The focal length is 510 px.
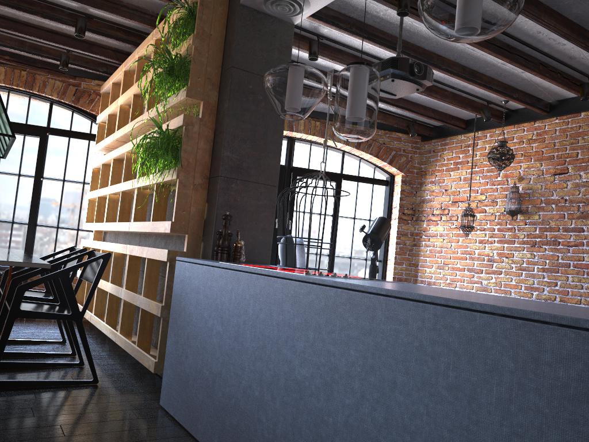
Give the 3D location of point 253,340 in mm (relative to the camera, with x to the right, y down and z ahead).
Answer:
(-162, 466, 2037)

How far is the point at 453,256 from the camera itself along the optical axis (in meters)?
6.02

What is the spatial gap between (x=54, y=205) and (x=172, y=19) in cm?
4010

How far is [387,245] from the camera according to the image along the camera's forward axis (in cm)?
673

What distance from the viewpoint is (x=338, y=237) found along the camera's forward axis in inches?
1738

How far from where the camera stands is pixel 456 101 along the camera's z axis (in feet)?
17.0

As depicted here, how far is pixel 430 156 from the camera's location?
652cm

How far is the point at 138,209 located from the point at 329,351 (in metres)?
2.62

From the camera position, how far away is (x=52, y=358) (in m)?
3.72

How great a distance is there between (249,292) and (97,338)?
3.05 m

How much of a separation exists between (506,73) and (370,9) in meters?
1.64

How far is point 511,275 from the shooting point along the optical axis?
5.35 meters

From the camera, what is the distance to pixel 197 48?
10.3ft

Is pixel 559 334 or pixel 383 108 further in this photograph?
pixel 383 108

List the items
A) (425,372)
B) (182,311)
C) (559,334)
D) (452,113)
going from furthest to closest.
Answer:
(452,113), (182,311), (425,372), (559,334)

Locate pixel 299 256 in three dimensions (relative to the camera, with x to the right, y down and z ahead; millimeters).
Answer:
(47, 305, 4853)

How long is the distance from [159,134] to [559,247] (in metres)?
3.93

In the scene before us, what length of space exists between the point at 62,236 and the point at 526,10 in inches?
1632

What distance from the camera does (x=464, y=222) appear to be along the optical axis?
218 inches

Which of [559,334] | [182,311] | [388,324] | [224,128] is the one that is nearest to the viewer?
[559,334]

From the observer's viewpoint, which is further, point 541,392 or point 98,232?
point 98,232

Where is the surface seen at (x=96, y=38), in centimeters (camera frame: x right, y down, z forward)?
(-182, -171, 470)

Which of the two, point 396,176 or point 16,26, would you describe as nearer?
point 16,26
